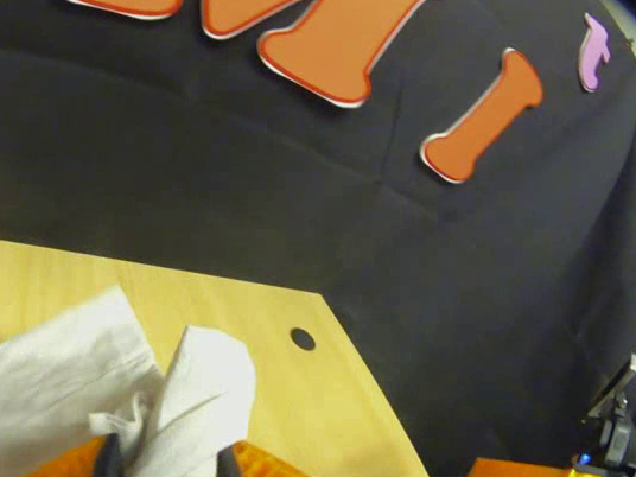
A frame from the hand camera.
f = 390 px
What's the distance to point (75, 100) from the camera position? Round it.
approximately 33 centimeters
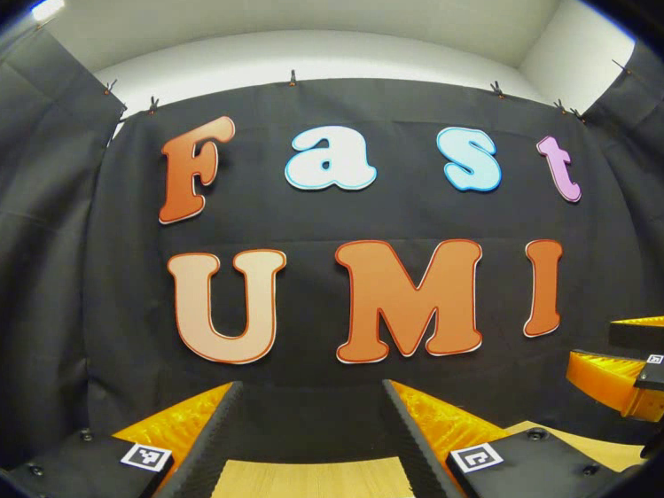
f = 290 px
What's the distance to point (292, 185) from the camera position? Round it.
approximately 70 centimeters
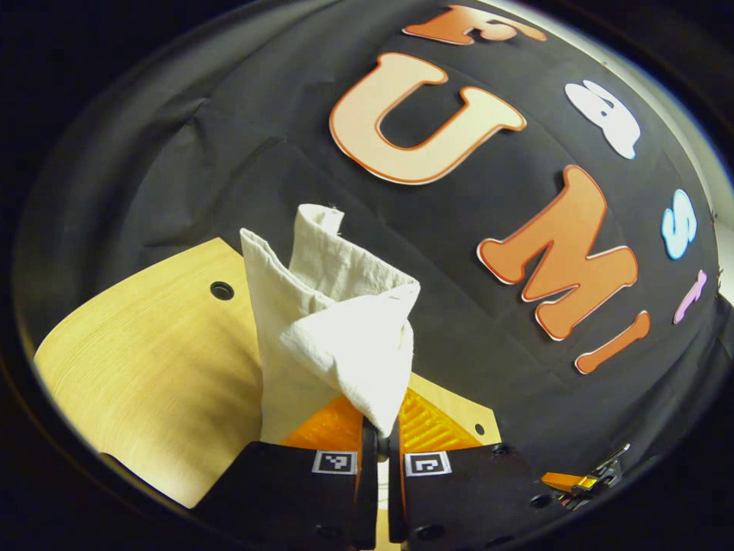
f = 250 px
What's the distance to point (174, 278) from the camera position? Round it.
approximately 43 centimeters
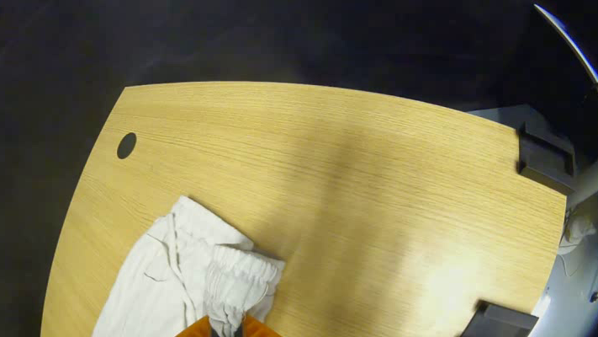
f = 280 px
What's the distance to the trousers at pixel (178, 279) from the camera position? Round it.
approximately 26 centimeters
